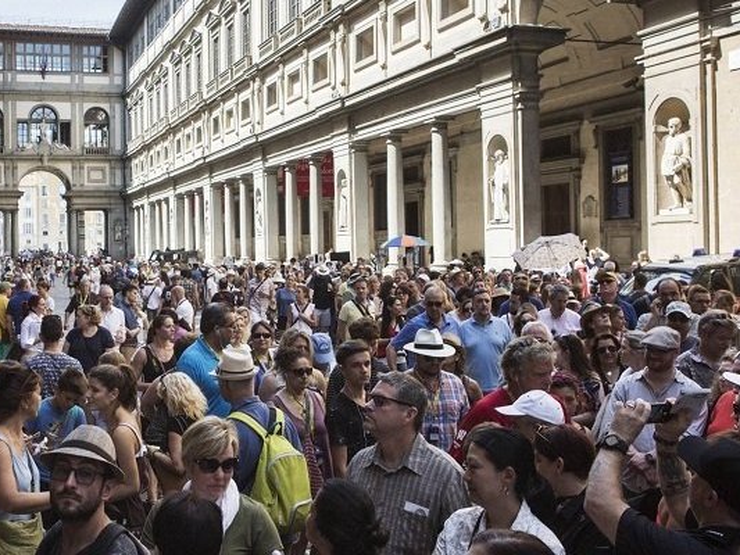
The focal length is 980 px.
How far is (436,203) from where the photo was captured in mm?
27691

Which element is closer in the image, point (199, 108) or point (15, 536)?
point (15, 536)

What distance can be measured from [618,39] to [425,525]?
2685cm

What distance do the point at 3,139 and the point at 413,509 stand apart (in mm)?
79281

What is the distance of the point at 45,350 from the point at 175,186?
2143 inches

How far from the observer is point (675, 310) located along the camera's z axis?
30.1ft

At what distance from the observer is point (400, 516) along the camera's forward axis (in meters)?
4.34

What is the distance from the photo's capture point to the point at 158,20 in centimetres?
6773

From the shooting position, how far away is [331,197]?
36.2m

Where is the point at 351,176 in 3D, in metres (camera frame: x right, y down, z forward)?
(-0.62, -3.45, 33.52)

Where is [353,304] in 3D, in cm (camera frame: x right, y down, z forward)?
(-22, 36, 1309)

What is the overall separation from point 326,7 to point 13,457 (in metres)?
32.0

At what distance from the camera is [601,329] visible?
26.5ft

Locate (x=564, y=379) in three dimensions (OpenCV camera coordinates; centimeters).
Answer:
(124, 65, 633)

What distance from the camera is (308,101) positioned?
1478 inches

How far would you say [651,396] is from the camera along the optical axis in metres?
6.09

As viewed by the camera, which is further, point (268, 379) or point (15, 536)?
point (268, 379)

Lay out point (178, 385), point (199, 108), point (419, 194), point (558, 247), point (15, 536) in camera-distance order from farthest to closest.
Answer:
point (199, 108) > point (419, 194) > point (558, 247) > point (178, 385) > point (15, 536)

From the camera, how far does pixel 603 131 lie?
30.4m

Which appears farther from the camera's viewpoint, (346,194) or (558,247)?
(346,194)

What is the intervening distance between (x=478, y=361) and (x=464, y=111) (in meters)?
17.9

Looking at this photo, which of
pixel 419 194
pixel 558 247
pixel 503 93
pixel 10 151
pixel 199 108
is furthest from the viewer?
pixel 10 151

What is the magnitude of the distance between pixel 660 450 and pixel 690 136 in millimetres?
15854
